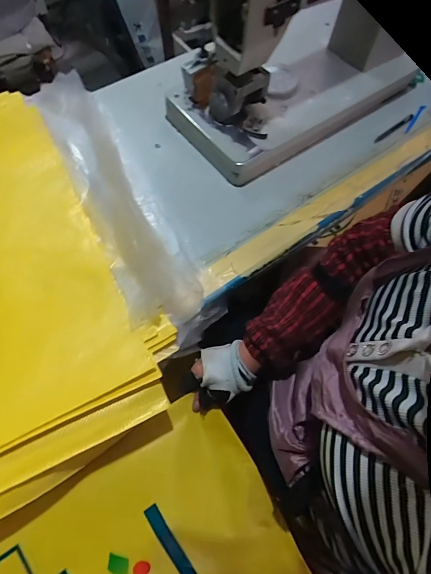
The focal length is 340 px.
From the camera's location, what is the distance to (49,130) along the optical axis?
0.664 m

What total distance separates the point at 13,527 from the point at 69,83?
752 mm

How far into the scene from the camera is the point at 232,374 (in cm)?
47.4

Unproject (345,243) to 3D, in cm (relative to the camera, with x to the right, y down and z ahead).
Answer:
(16.3, -5.5, 43.1)

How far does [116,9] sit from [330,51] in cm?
140.9

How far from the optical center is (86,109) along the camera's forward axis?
2.154 ft

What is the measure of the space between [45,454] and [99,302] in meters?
0.204

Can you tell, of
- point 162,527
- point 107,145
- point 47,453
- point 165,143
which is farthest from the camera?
point 165,143

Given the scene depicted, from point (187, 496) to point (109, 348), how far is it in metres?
0.244

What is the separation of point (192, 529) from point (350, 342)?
36.1 cm

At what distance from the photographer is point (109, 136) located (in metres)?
0.652

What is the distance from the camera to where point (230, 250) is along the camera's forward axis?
1.868 ft

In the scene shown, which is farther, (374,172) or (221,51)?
(374,172)

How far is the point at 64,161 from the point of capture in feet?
2.024

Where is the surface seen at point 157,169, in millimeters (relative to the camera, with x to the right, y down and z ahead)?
(-112, -228, 665)

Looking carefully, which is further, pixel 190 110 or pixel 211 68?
pixel 190 110

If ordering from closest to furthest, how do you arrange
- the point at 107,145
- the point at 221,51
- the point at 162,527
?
the point at 162,527, the point at 221,51, the point at 107,145

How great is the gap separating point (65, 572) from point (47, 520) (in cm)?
6.8

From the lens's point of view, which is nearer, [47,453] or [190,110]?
[47,453]

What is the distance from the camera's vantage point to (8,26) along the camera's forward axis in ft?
4.093

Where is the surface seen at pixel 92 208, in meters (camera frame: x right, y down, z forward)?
(-0.198, -0.127, 0.556)

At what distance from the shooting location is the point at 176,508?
19.21 inches

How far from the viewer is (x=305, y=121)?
637 millimetres
